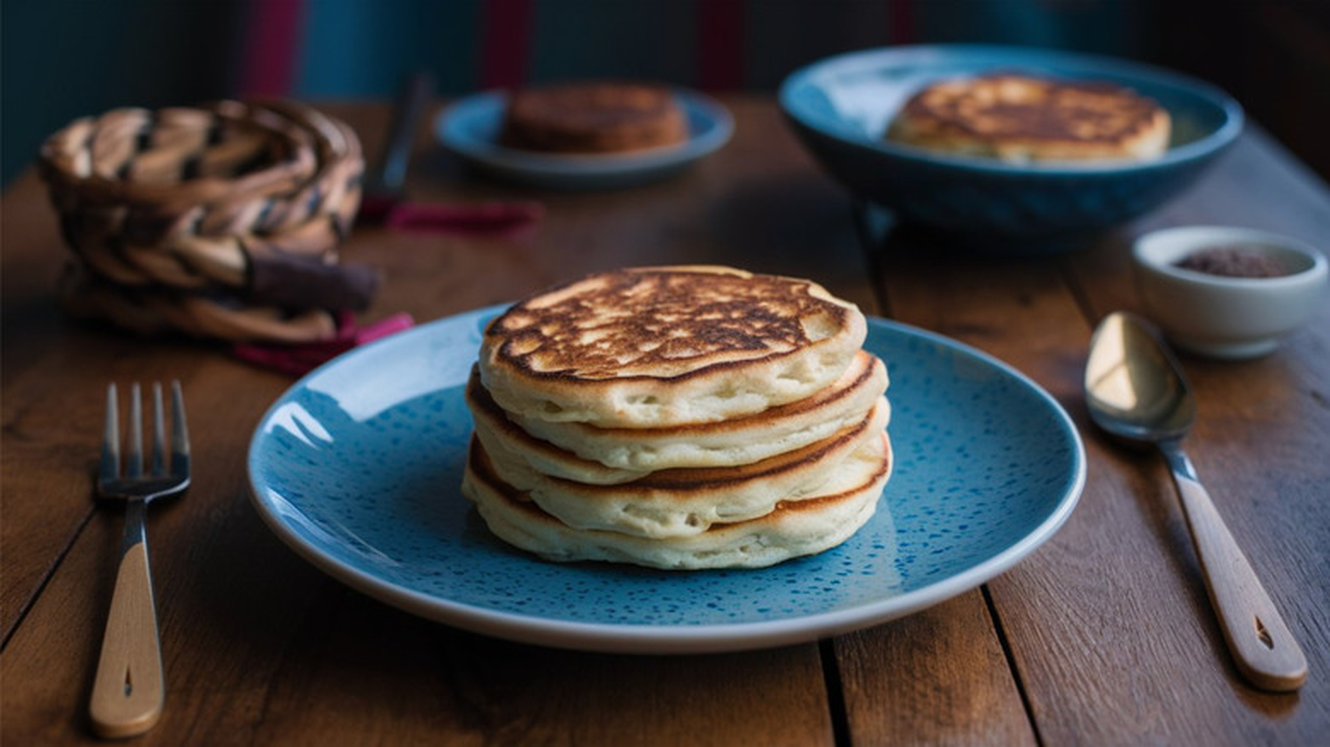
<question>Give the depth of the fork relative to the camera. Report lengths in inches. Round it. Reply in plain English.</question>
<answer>The depth is 24 inches.</answer>
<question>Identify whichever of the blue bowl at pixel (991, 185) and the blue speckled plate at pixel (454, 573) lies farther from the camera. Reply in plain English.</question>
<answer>The blue bowl is the more distant one.</answer>
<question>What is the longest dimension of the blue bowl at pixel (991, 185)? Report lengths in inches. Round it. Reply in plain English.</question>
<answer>Maybe 8 inches.</answer>
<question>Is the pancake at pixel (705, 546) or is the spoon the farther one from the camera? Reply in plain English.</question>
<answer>That's the spoon.</answer>
